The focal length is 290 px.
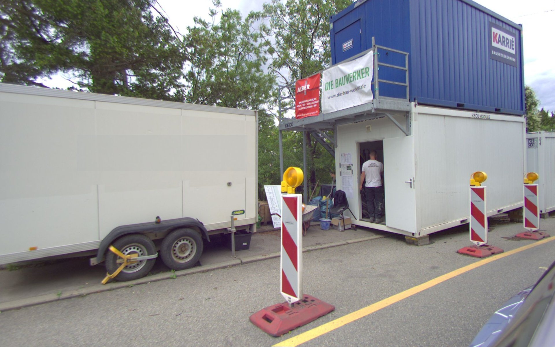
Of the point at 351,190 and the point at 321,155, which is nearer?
the point at 351,190

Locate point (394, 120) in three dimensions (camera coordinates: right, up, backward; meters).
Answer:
(2.57, 1.02, -6.13)

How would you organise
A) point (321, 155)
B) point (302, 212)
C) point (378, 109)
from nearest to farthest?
point (378, 109) → point (302, 212) → point (321, 155)

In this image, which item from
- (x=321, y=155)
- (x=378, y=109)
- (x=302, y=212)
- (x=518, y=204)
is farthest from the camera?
(x=321, y=155)

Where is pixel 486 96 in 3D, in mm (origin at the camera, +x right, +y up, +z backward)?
(5763, 1907, -7758)

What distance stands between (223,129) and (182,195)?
4.14 feet

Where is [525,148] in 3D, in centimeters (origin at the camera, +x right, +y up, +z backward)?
(794, 66, -906)

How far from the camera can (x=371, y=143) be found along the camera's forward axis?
8806mm

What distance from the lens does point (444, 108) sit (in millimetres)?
6684

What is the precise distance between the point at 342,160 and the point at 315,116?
1.63 m

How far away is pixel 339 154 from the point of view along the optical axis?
811 centimetres

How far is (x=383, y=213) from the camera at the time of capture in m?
7.12

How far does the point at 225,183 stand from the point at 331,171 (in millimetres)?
4331

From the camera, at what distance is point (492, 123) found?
794 centimetres

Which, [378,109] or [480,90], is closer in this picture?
[378,109]

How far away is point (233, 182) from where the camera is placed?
16.8 feet

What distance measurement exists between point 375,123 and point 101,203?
5945mm

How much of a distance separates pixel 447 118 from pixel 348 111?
102 inches

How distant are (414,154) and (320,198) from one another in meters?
3.39

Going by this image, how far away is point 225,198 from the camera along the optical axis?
16.6 ft

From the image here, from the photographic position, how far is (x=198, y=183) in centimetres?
475

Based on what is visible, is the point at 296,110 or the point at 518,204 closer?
the point at 296,110

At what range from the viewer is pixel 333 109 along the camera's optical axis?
21.6ft
